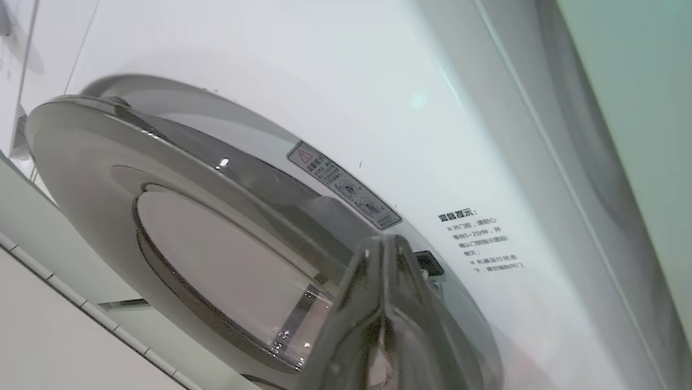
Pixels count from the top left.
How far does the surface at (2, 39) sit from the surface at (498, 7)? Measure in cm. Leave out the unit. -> 38.7
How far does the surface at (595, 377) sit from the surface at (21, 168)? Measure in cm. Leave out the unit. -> 65.9
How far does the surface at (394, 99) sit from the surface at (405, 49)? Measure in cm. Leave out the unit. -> 2.4
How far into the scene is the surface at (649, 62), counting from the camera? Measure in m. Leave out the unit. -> 0.116
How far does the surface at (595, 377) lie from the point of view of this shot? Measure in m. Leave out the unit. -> 0.231
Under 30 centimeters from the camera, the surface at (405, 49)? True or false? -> true
